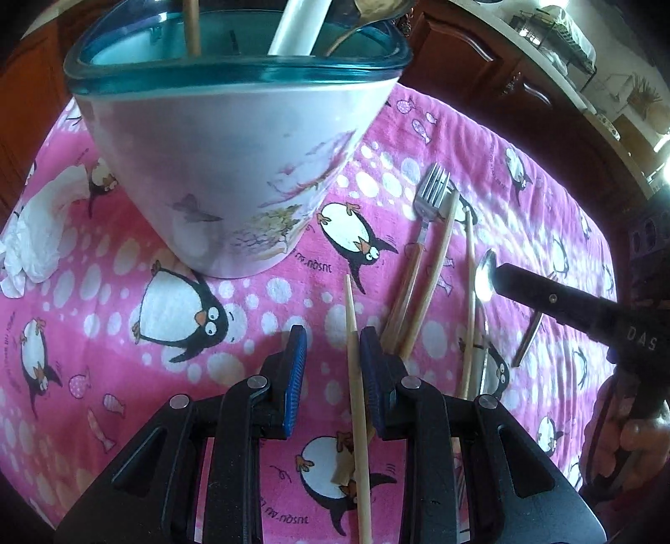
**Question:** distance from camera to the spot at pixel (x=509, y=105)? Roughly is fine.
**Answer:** about 0.58 m

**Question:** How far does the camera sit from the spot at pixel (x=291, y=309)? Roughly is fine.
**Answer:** about 0.13 m

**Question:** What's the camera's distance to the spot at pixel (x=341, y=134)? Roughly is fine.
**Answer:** about 0.06 m

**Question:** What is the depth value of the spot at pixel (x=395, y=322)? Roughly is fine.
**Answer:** about 0.14 m

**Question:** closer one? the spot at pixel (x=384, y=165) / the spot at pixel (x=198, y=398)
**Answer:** the spot at pixel (x=198, y=398)

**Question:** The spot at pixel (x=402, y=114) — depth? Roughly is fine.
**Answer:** about 0.19 m

